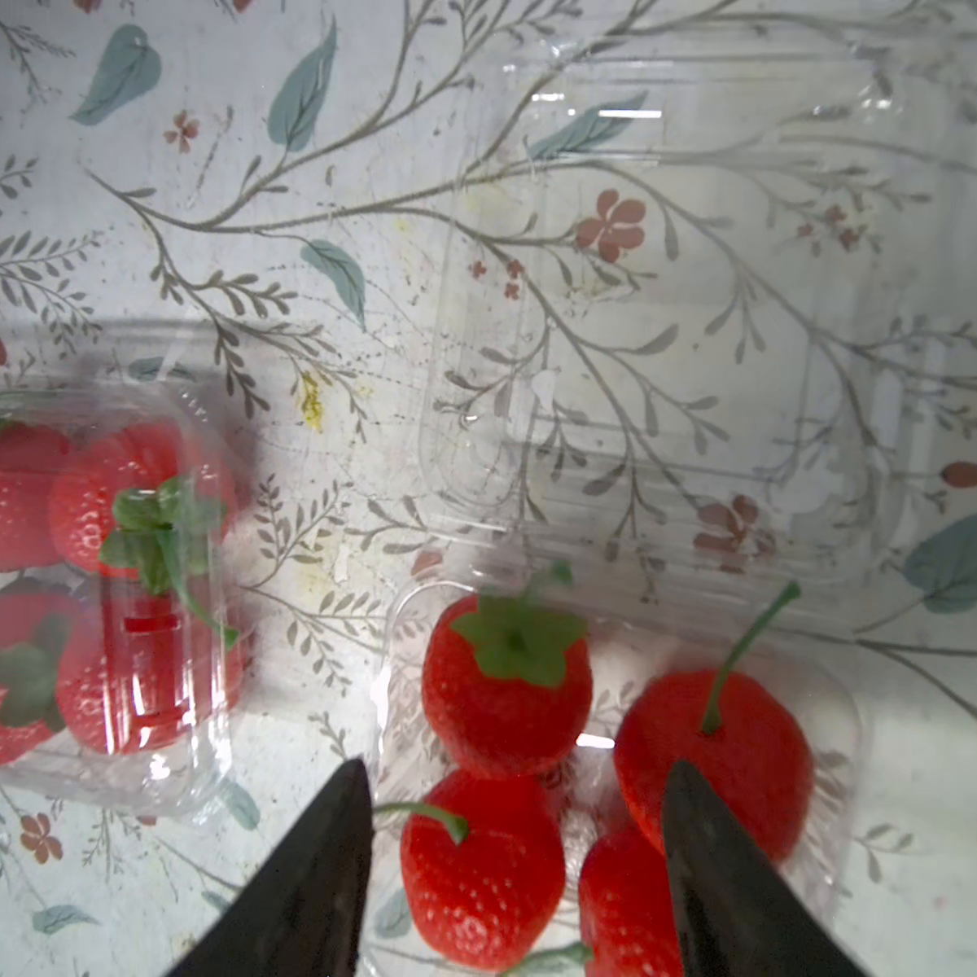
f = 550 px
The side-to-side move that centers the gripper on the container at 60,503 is 4.3 inches to the left.
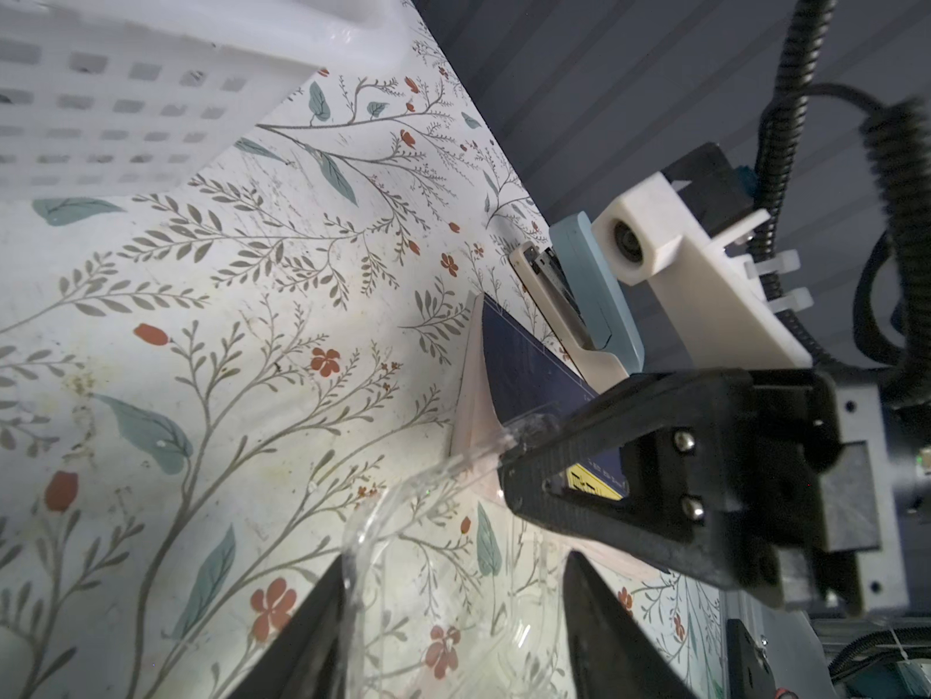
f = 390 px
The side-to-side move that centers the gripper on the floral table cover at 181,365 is 3.8 inches to the left.
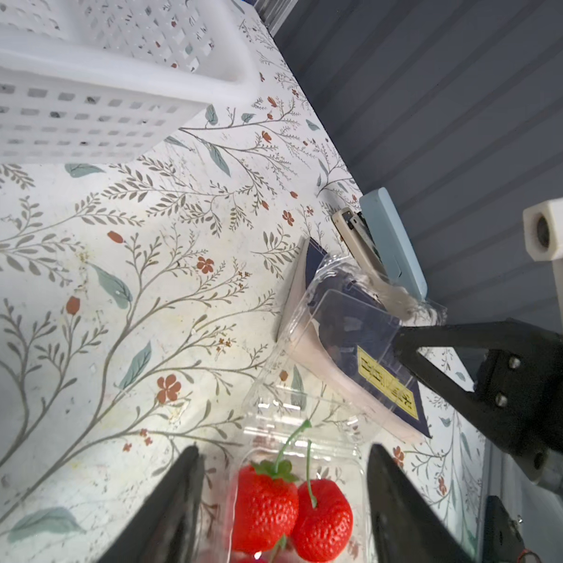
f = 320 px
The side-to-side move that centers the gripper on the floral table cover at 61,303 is 4.6 inches to the left.
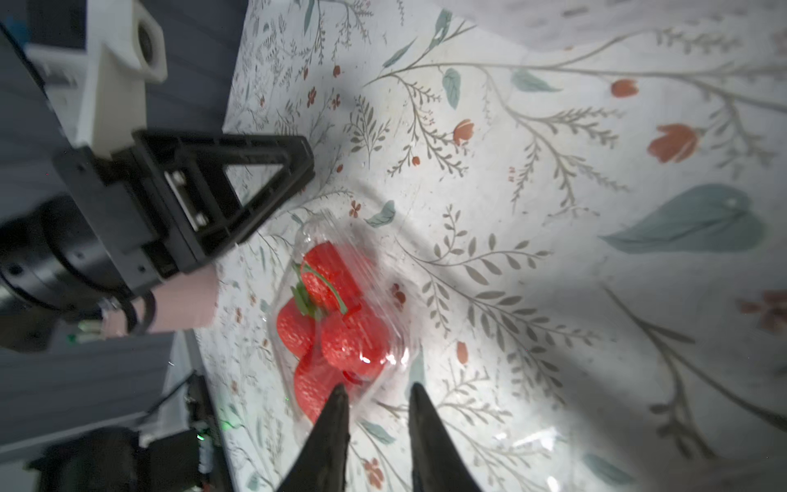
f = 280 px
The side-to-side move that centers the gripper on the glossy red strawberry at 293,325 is 2.2 inches to the left.
